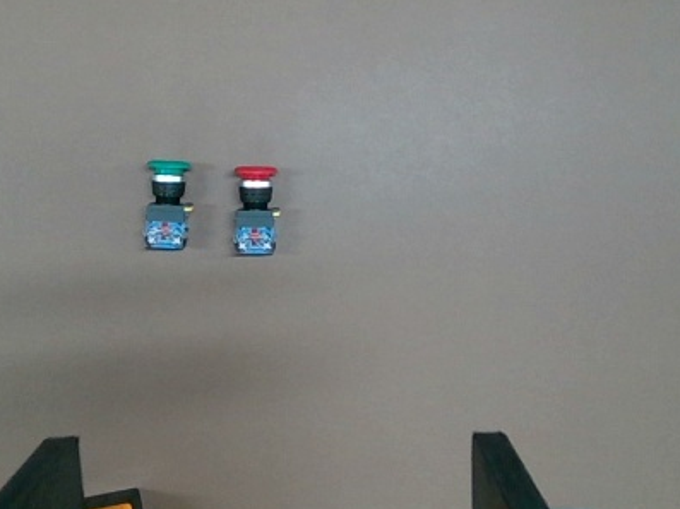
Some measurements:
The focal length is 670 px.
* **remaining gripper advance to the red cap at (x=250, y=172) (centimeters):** 43.1
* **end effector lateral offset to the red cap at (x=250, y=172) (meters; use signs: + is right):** -0.047
